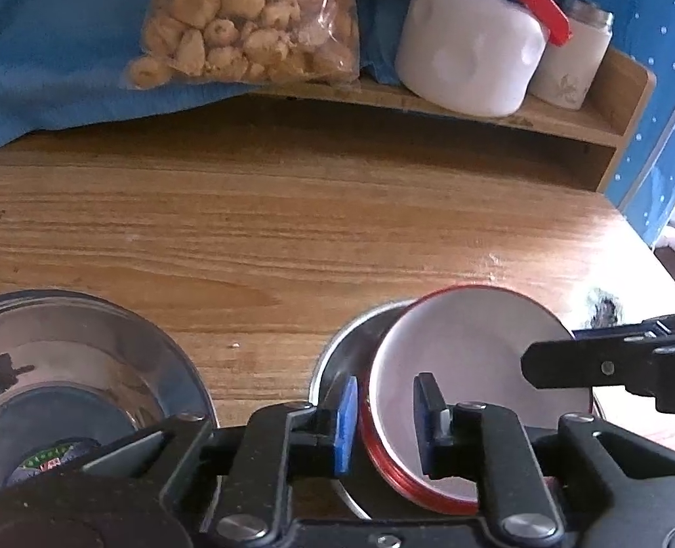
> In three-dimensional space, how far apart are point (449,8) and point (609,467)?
32.6 cm
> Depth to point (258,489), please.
7.0 cm
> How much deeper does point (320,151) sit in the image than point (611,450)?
32.9 cm
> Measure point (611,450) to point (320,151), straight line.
36.4 cm
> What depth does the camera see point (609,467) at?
6.9 cm
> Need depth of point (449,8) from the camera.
30.5 cm
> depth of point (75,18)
33.3 cm
